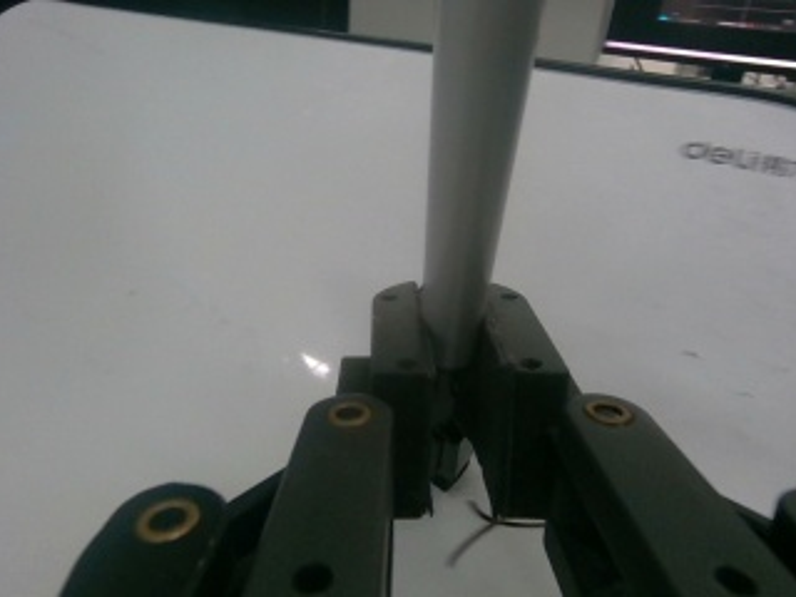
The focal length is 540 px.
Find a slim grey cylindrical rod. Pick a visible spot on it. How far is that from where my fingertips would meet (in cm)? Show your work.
Where the fingertips would meet: pixel (439, 329), depth ≈ 11.2 cm
Slim grey cylindrical rod: pixel (488, 28), depth ≈ 5.8 cm
Ahead = object depth - fingertip depth = 5.8 - 11.2 = -5.4 cm
Right of the fingertips ≈ 0.1 cm
Down from the fingertips ≈ -3.6 cm
Total distance = √(ahead² + right² + down²) = √((-5.4)² + 0.1² + (-3.6)²) = 6.5 cm
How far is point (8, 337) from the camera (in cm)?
18.6
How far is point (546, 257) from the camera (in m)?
0.143
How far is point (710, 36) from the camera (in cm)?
132.9
